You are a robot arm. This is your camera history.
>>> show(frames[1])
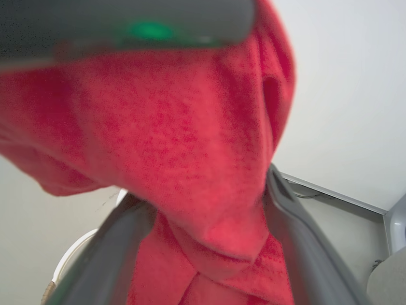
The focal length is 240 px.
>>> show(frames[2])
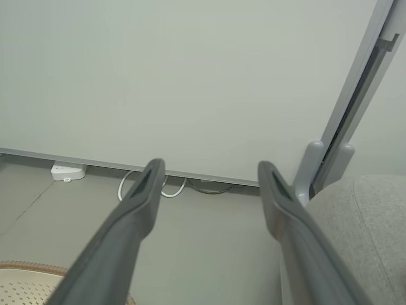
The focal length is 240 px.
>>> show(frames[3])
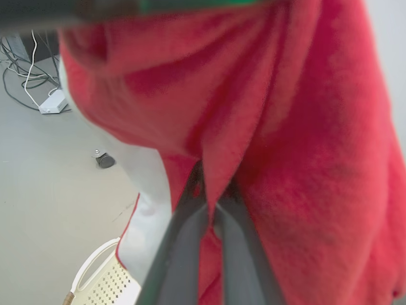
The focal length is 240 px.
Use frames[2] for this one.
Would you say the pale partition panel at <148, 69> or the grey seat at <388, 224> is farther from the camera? pale partition panel
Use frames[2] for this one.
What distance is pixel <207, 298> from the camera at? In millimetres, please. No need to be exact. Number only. 494
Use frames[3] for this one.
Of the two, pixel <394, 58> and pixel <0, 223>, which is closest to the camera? pixel <394, 58>
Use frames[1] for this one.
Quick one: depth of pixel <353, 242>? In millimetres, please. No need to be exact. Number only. 631
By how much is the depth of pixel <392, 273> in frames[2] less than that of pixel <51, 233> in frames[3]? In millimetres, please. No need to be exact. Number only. 427
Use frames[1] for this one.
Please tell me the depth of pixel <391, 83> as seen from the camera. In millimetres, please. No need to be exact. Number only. 442
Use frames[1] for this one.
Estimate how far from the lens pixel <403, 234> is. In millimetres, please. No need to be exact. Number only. 573
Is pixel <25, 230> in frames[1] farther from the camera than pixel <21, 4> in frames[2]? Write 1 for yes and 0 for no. 1
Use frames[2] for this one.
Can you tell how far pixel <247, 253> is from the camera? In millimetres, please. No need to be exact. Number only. 582
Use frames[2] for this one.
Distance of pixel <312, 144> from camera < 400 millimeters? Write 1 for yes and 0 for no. 0
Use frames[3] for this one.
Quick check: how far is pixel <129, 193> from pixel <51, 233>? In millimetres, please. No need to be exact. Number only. 225
